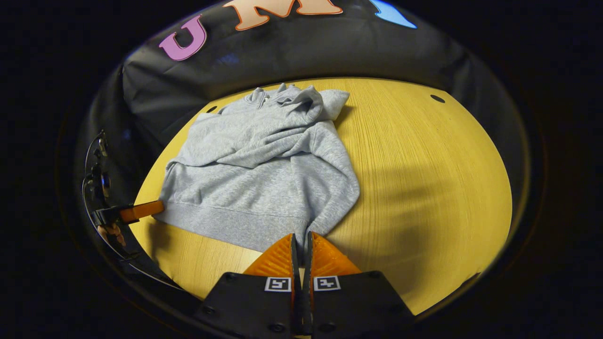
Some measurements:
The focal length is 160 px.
### Compare the spot at pixel (230, 277) with the spot at pixel (314, 222): which one is closer to the camera?
The spot at pixel (230, 277)

### Which is nearest the camera out of the spot at pixel (386, 220) and the spot at pixel (330, 74)?
The spot at pixel (386, 220)

### what depth is the spot at pixel (372, 178) at
0.195 metres

### How far is the spot at pixel (261, 102) from me, looking through this camera?
0.373 metres

### Tell me how far into the scene the spot at pixel (197, 207) sits, measured from the camera.
0.200 metres

### Distance from the spot at pixel (314, 222) to the spot at pixel (261, 102)?
0.383 metres

### How far is the spot at pixel (386, 220) from the spot at pixel (372, 178)?
0.069 metres

